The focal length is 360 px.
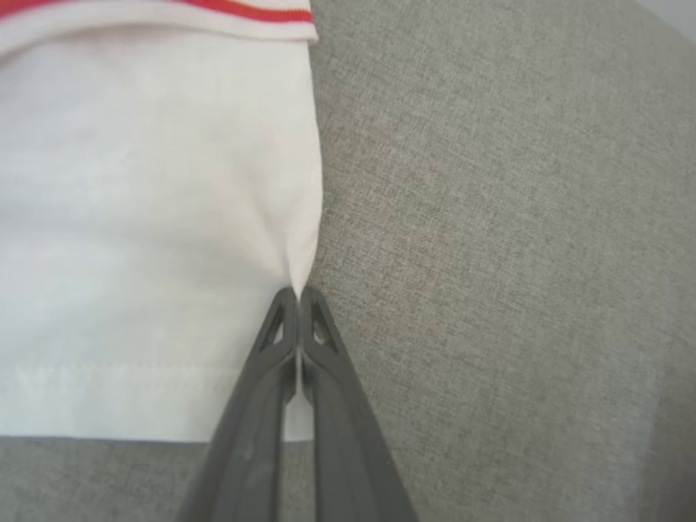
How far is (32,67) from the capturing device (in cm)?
8.6

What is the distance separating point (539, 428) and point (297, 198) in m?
0.100

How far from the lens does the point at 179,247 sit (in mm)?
90

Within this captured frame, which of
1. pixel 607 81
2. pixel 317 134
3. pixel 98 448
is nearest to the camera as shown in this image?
pixel 98 448

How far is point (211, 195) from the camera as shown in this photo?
94mm

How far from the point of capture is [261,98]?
4.09 inches

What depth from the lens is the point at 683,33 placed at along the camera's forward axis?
7.09 inches

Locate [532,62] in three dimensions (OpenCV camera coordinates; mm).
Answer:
(68, -74, 137)

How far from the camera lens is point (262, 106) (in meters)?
0.104

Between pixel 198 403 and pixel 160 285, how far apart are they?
1.27 inches

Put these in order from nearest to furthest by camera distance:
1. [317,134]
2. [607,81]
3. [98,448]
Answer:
[98,448] < [317,134] < [607,81]

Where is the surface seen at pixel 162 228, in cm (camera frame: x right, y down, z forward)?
(-4.9, -0.9, 8.9)

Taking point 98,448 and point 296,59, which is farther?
point 296,59

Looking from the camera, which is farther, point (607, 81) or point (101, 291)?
point (607, 81)

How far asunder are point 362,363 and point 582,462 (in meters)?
0.079

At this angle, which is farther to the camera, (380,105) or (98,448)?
(380,105)

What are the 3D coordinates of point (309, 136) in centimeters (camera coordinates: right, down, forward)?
(-1.2, -3.7, 10.5)

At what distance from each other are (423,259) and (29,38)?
5.02 inches

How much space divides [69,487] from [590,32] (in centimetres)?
23.8

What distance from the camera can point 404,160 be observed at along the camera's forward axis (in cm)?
11.3

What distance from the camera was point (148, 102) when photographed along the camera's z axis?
94 millimetres

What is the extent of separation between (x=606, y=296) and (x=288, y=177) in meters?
0.112

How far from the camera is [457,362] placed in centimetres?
10.8
